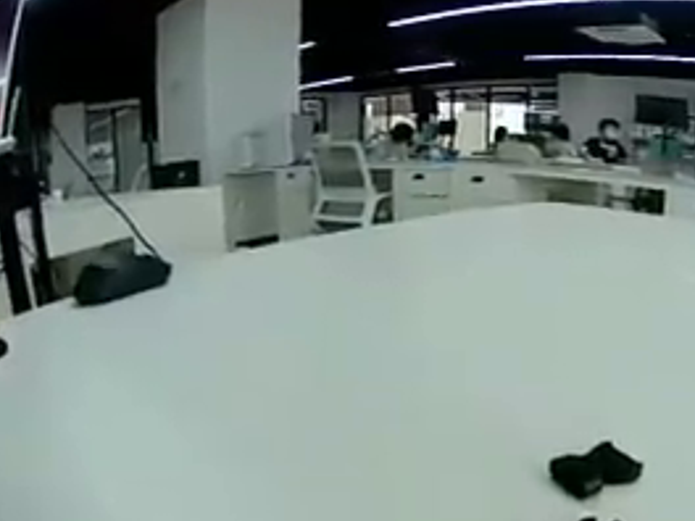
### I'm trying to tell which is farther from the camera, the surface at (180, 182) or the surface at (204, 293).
surface at (180, 182)

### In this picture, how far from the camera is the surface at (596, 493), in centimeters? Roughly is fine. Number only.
15

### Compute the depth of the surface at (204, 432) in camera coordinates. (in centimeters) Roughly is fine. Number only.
21

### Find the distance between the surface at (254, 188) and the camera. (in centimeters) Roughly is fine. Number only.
405

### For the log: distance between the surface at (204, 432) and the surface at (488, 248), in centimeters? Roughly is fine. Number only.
40

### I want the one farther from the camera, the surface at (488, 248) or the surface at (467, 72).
surface at (467, 72)

